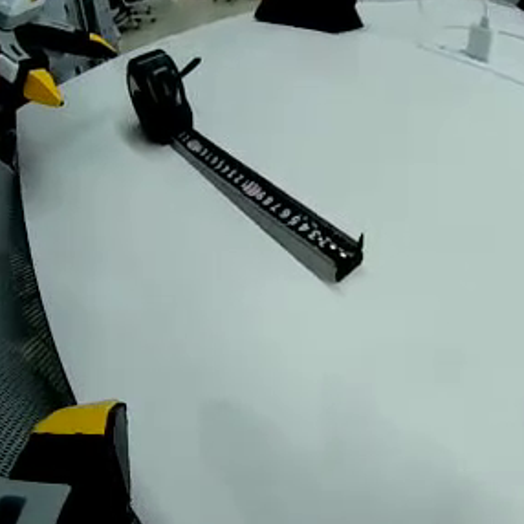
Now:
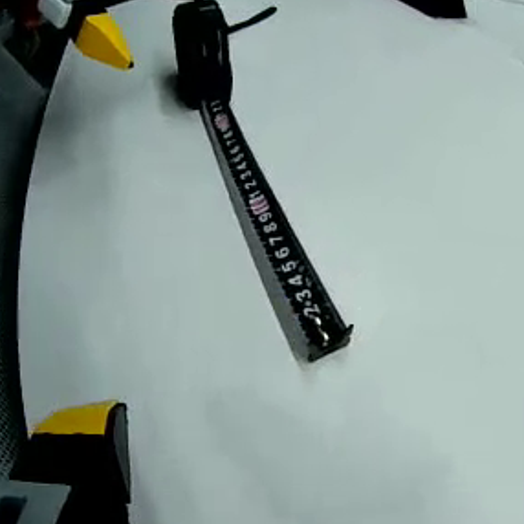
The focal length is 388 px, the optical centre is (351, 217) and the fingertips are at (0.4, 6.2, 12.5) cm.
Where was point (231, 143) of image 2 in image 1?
[210, 157]
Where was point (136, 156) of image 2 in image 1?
[124, 189]
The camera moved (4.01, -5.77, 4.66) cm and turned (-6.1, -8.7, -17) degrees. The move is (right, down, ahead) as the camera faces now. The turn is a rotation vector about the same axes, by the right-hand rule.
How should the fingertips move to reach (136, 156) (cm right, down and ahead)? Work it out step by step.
Same point in image 1: (124, 189)
Lens distortion: significant, but it mostly cancels in the depth
With the camera's turn undone = (124, 189) rotated by (6.1, 8.7, 17) degrees = (215, 97)
Disparity in x = 215 - 136 = 79 px
Pixels from centre = 215 - 351 = -136 px
Depth = (focal length * move right - pixels from centre * move ahead) / disparity = (388 * 4.01 - (-136) * 4.66) / 79 = (1555.88 - (-633.76)) / 79 = 2189.64 / 79 = 27.7 cm
Right of the camera ≈ -17.4 cm
Down from the camera ≈ -4.9 cm
From the fingertips = (right, down, depth) - fingertips = (-17.4, -4.9, 27.7) - (0.4, 6.2, 12.5) = (-17.8, -11.1, 15.2) cm
Between the fingers? no
